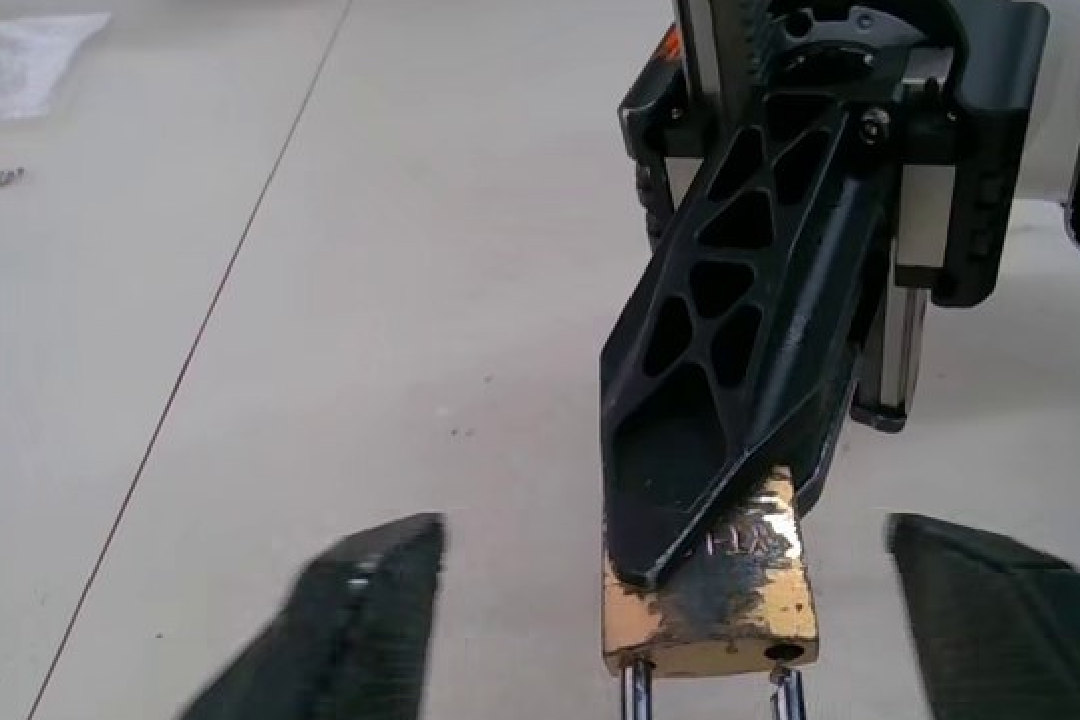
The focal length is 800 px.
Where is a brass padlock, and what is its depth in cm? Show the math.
Position in the image: (714, 596)
Opposite edges: (622, 700), (801, 675)
Size in pixels = √((801 - 622)² + (700 - 675)²) = 181 px
True size ≈ 2.2 cm
Distance from the camera = focal length · true size / size in pixels = 800 · 2.2 / 181 = 9.7 cm
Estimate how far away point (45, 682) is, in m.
0.216
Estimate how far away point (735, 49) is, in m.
0.117
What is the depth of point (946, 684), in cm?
8.9
